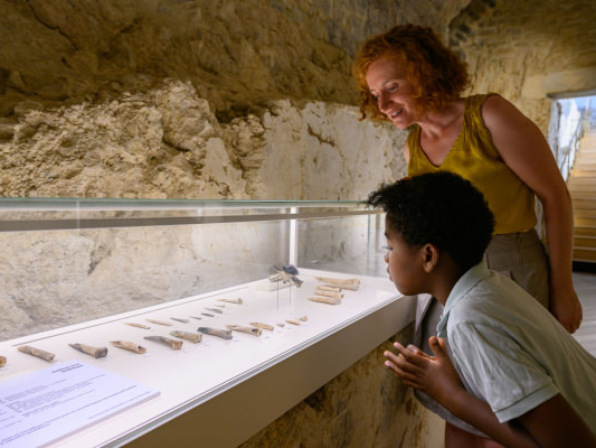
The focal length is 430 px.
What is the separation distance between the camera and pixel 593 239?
30.2ft

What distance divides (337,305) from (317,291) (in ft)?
0.72

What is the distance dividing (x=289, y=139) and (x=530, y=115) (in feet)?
20.0

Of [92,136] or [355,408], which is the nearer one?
[355,408]

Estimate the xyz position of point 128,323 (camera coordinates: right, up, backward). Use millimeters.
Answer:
(-620, -361, -1552)

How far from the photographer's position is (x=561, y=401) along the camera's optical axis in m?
0.92

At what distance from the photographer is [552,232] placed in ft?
4.96

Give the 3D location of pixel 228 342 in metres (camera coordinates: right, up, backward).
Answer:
(-0.23, -0.39, -1.42)

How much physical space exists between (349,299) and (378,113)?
87cm

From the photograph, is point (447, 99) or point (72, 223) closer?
point (72, 223)

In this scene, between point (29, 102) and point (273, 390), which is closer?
point (273, 390)

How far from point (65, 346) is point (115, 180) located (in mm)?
1079

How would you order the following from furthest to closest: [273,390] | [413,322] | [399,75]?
1. [413,322]
2. [399,75]
3. [273,390]

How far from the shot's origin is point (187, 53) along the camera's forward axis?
275cm

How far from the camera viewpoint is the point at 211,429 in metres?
1.03

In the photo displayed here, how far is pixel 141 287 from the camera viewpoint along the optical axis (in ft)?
5.04

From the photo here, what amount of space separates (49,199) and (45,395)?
46 cm

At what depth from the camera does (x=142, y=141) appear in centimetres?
232

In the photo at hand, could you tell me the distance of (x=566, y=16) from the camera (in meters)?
6.92

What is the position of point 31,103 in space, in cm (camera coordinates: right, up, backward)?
(-121, 55, -193)

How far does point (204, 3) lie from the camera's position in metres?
2.84

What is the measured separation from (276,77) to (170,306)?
2.29 m

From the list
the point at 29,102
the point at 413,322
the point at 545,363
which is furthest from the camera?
the point at 413,322
